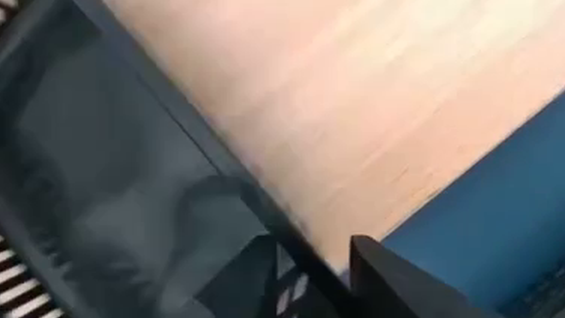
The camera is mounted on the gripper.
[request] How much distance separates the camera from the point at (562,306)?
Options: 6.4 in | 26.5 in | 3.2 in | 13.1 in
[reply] 6.4 in
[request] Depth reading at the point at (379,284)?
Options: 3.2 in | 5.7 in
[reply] 3.2 in
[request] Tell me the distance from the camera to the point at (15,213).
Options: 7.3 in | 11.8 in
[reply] 7.3 in
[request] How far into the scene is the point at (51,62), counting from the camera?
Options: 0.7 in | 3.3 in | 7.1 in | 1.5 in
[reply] 7.1 in
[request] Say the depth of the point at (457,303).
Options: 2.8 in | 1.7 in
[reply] 2.8 in
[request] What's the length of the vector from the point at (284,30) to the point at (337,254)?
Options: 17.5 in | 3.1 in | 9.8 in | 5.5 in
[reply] 3.1 in
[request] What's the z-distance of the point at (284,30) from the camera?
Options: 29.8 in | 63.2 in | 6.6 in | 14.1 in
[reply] 6.6 in
